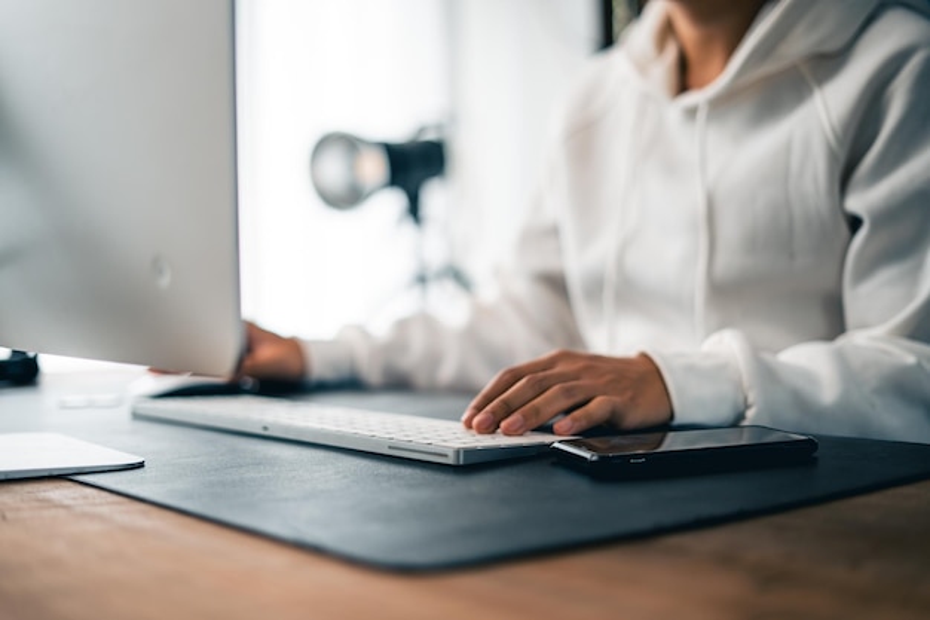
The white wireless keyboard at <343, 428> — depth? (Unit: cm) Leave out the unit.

85.2

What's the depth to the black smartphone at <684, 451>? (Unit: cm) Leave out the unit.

76.6

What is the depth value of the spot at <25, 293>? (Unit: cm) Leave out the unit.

88.9

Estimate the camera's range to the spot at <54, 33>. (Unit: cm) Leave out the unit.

85.0

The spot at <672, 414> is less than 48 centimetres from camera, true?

no

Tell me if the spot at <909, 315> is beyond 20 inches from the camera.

yes

